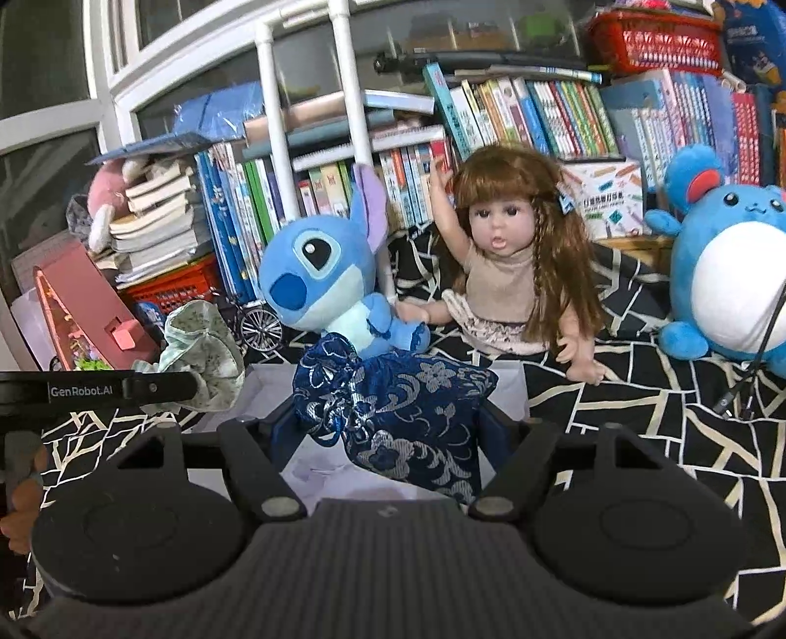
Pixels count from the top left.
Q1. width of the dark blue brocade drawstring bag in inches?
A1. My estimate is 3.0 in.

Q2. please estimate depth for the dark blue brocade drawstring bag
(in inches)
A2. I'd estimate 5.4 in.

